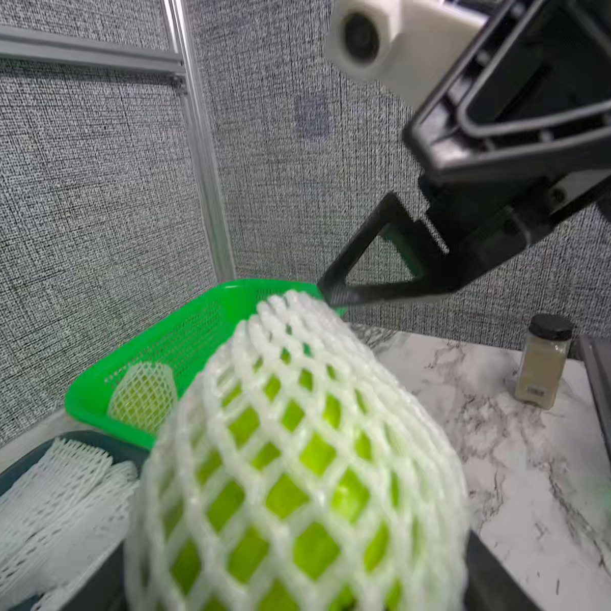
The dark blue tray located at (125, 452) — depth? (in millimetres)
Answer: Estimated at 352 mm.
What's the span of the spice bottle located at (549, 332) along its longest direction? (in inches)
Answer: It's about 4 in long.
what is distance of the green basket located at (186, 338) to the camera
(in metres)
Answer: Depth: 0.56 m.
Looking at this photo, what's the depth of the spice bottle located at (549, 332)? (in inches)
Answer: 16 in from the camera.
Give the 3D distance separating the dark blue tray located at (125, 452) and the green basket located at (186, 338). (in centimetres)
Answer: It's about 23 cm.
